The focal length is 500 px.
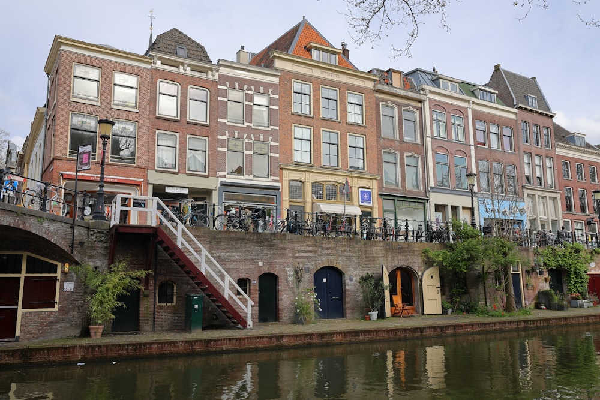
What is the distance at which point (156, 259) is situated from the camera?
1689cm

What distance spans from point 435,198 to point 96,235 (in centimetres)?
2087

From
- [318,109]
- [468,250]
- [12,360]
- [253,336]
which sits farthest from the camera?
[318,109]

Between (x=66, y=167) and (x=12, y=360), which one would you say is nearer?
(x=12, y=360)

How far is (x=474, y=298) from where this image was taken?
78.6ft

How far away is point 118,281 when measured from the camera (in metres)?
14.9

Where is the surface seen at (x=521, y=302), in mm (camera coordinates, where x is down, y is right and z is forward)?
(5390, 11616, 26031)

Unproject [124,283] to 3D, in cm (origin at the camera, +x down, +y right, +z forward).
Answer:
(257, -538, 1518)

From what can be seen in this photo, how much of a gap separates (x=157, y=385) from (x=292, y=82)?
64.4 ft

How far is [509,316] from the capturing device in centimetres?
2128

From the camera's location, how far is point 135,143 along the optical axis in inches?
880

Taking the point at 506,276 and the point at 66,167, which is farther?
the point at 506,276

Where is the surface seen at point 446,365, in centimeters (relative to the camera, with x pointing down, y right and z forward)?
(414, 366, 1240)

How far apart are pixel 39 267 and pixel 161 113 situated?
33.6 feet

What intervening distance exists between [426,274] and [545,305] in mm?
8602

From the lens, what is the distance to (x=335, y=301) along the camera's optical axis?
2088 centimetres

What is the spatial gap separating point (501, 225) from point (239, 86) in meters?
15.5

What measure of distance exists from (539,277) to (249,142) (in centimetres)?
1760

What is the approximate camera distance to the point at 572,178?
39.0 meters

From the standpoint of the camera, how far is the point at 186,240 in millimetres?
17359

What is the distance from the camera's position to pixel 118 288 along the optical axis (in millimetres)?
14969

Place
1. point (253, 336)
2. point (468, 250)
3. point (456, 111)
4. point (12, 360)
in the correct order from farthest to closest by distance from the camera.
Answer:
1. point (456, 111)
2. point (468, 250)
3. point (253, 336)
4. point (12, 360)

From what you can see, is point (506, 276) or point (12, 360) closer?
point (12, 360)
